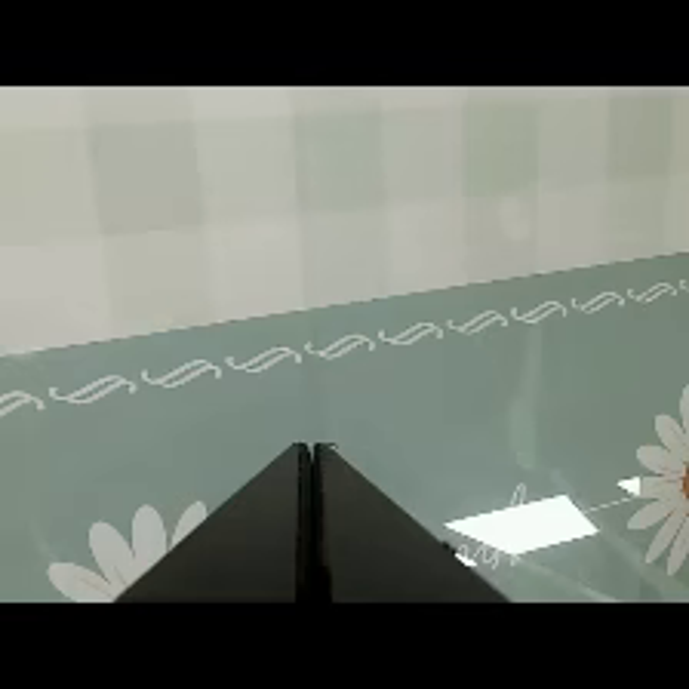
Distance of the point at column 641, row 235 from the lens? About 372 millimeters
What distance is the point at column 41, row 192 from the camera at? About 264 millimeters
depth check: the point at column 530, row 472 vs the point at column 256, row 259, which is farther The point at column 530, row 472
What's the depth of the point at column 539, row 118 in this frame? About 335 millimeters
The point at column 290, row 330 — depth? About 311 millimeters
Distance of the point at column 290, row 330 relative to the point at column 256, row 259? About 33 millimeters
